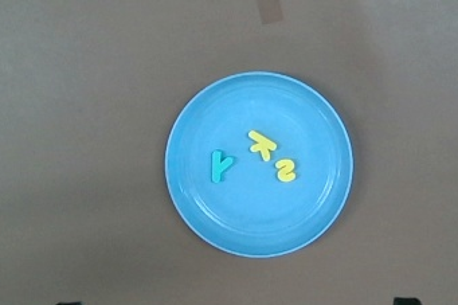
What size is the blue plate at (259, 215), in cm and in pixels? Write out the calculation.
Actual size ≈ 20.0 cm
Edges: (165, 164), (353, 164)
Apparent size = 353 - 165 = 188 px
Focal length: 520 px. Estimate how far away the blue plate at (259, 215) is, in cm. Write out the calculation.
Depth = focal length × actual size / apparent size = 520 × 20.0 / 188 = 55.3 cm
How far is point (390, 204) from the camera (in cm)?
57.3
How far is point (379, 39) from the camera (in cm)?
56.2
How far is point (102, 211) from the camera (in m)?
0.579
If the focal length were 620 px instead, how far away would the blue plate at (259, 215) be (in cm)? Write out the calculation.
Depth = focal length × actual size / apparent size = 620 × 20.0 / 188 = 66.0 cm
